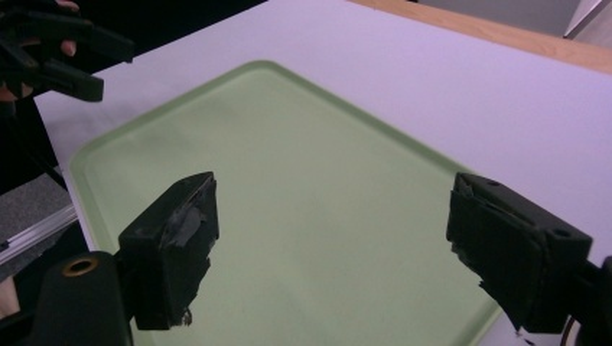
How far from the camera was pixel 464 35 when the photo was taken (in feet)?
1.39

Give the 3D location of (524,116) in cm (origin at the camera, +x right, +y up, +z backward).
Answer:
(21.6, 5.6, -30.7)

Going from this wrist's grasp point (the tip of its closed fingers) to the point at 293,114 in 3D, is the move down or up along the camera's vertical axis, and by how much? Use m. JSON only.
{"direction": "up", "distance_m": 0.071}

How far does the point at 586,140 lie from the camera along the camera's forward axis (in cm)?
27.7

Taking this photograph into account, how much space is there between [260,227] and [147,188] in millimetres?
129

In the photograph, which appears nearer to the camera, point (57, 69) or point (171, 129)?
point (57, 69)

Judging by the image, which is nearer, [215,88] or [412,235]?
[412,235]

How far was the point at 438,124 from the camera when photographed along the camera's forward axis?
314 mm

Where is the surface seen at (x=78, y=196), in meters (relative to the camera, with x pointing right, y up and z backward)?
(-0.219, -0.023, -0.300)

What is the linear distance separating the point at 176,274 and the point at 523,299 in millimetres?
77

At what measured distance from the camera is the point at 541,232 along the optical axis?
65 millimetres

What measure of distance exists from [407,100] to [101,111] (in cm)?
38.4

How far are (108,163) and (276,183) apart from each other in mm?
192

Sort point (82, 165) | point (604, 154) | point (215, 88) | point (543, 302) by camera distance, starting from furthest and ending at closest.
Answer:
1. point (215, 88)
2. point (82, 165)
3. point (604, 154)
4. point (543, 302)

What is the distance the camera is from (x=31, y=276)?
0.34m

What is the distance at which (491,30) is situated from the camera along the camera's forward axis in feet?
1.52

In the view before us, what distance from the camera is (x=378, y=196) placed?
26.2 cm

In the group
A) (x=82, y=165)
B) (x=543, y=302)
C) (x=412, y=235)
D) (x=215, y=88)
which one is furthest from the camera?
(x=215, y=88)

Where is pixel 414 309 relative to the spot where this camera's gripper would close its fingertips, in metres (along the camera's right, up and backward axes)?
(0.061, -0.081, -0.088)

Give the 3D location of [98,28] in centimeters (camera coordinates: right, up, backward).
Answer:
(-20.1, 14.1, -30.3)

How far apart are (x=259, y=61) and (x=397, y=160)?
0.795 feet

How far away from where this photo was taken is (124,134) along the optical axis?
0.36 metres

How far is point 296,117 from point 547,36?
0.38 meters

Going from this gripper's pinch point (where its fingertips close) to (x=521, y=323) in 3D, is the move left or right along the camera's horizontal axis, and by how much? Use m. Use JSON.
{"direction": "right", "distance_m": 0.040}

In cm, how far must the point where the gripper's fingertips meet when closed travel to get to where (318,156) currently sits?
19.2

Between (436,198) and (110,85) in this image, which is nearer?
(436,198)

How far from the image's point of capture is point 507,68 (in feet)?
1.19
